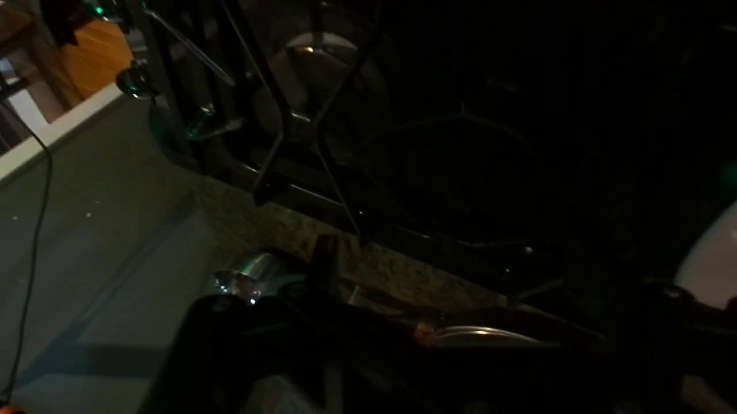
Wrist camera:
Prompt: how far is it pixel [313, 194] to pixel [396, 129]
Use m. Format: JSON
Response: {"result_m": 0.127}

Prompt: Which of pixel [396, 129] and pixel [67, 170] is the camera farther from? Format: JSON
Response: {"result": "pixel [67, 170]"}

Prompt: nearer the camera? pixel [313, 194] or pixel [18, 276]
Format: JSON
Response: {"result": "pixel [313, 194]"}

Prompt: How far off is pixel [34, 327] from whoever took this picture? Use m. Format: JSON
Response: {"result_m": 0.670}

